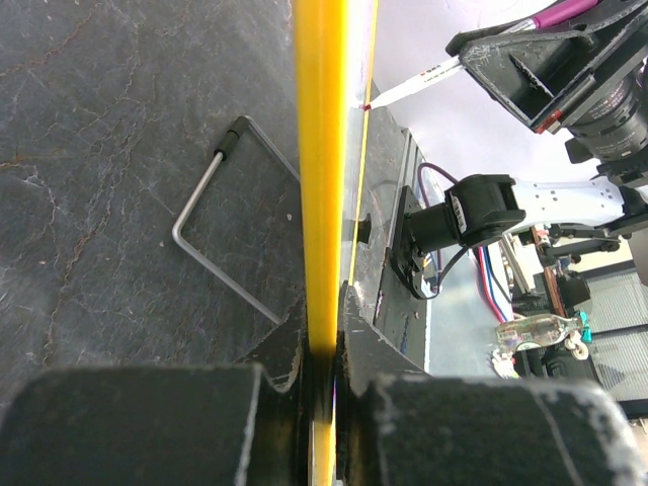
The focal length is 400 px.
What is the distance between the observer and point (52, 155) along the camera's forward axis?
19.0 centimetres

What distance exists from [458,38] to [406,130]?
1.779ft

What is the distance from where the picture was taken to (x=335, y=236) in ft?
0.217

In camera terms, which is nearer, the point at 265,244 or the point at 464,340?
the point at 265,244

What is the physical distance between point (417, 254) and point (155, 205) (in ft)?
1.332

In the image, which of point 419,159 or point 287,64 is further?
point 419,159

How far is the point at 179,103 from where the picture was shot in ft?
0.900

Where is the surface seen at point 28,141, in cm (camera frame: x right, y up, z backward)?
(-14.1, 4.8, -18.3)

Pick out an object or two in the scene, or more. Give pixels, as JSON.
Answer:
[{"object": "bent wire stand", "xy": [195, 195]}, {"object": "marker", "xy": [410, 90]}]

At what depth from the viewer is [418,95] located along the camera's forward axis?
757 millimetres

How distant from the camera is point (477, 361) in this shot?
695mm

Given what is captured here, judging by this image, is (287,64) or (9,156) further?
(287,64)

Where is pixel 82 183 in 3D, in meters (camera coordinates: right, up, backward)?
(-0.125, 0.030, -0.198)

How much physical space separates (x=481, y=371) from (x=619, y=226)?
0.340 metres

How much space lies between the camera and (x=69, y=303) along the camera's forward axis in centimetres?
17.6

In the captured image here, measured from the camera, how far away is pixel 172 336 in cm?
21.4

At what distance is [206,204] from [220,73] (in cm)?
12.8

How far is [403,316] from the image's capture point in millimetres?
486
